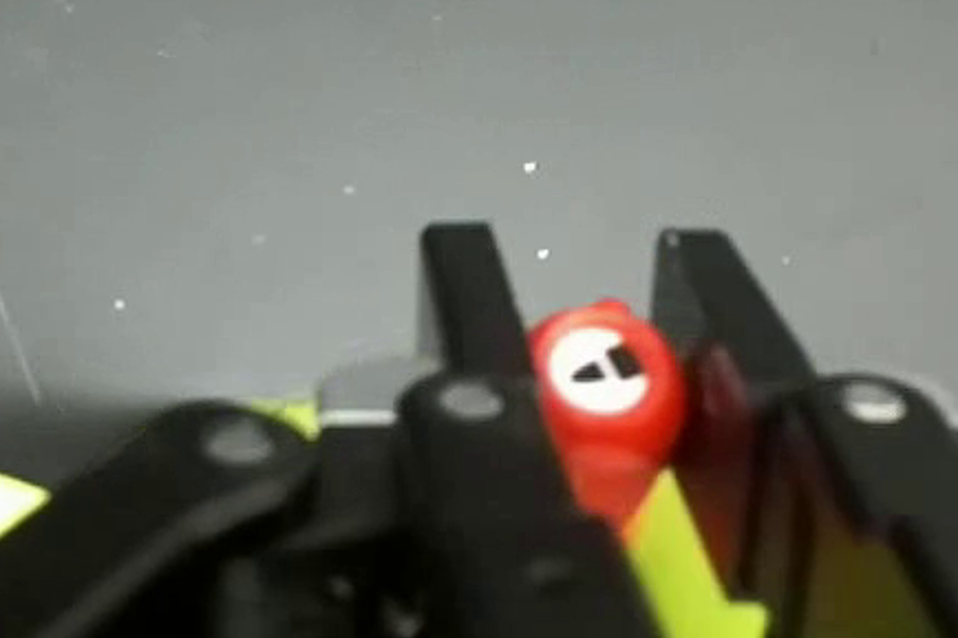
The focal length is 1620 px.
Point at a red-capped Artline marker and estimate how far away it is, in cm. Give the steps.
Position in the image: (605, 367)
Edge pixels: (578, 307), (650, 485)
Apparent size = sqrt((650 - 578)^2 + (485 - 307)^2) = 192 px
Actual size: about 1.8 cm
Depth = focal length * actual size / apparent size = 1620 * 1.8 / 192 = 15.2 cm
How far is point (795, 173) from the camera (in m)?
0.344
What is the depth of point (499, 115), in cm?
31.9
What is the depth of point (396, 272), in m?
0.305
